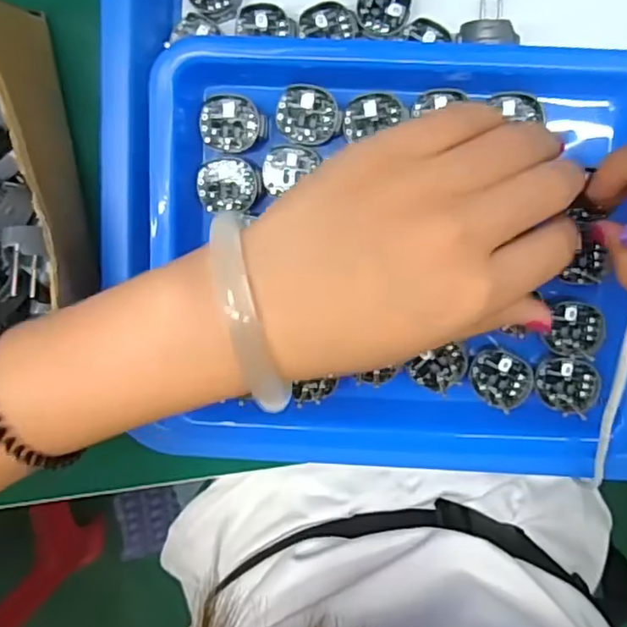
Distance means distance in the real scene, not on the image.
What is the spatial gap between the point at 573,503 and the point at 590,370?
143 millimetres

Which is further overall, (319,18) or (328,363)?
(319,18)

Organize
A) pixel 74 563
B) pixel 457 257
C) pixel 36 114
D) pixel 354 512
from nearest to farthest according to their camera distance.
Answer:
pixel 457 257 → pixel 36 114 → pixel 354 512 → pixel 74 563

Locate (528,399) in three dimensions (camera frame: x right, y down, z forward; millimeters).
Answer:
(99, 39, 276)

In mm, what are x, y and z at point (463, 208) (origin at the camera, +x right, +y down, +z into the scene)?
(46, -33, 181)

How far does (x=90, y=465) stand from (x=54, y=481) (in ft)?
0.062

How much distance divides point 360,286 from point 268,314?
0.029 m

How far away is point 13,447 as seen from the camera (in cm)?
19.4

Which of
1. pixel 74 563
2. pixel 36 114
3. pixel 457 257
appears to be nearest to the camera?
pixel 457 257

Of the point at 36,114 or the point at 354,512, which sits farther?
the point at 354,512

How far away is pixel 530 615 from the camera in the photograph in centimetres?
28.6

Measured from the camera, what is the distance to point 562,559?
367 mm

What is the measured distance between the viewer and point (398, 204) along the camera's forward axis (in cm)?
18.3

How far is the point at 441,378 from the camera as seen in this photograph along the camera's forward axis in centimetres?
27.7

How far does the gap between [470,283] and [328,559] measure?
174 mm

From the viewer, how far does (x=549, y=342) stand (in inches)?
10.69

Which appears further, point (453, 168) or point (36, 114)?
point (36, 114)

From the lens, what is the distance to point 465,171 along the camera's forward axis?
0.183 metres

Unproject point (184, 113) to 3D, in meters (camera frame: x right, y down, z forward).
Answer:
(-0.055, -0.086, 0.254)

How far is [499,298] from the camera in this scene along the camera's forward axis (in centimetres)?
18.7

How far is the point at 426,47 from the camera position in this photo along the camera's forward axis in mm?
270

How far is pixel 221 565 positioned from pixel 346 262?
0.868 ft

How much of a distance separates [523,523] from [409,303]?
227 mm
